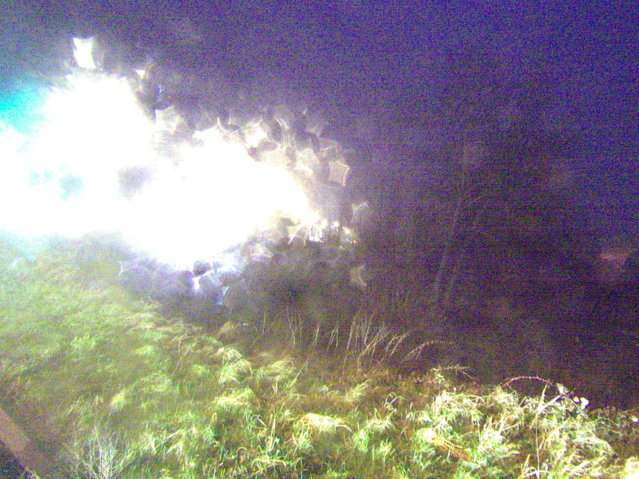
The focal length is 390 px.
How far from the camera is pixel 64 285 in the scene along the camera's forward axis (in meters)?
7.27

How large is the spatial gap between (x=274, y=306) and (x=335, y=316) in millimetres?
4104

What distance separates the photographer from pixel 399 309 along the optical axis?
2564 cm

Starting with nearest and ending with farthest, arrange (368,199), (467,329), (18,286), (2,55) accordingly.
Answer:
(2,55), (18,286), (467,329), (368,199)

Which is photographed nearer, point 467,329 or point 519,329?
point 467,329

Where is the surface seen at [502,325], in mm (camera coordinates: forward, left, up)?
(25836, -12368, -5570)

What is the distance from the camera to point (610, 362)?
2154 centimetres

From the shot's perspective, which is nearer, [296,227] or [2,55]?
[2,55]

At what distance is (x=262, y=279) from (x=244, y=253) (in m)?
3.48

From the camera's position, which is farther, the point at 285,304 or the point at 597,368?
the point at 285,304

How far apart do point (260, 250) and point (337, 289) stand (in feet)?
23.7

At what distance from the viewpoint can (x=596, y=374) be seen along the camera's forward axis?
20.2 meters

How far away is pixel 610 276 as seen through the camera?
220 feet

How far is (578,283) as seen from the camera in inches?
2687

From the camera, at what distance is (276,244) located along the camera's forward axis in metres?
31.2

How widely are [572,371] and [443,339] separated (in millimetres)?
6850

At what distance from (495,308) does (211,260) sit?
19.9 metres

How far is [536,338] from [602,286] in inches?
2181

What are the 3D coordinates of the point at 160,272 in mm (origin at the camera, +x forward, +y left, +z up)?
(20520, 8014, -1601)

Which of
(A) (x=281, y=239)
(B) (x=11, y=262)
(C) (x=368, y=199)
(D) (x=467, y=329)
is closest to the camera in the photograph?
(B) (x=11, y=262)

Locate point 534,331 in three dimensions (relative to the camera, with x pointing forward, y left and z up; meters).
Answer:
(28.57, -16.21, -6.68)

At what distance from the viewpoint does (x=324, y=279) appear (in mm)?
34081

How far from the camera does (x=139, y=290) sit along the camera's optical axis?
13.3 m
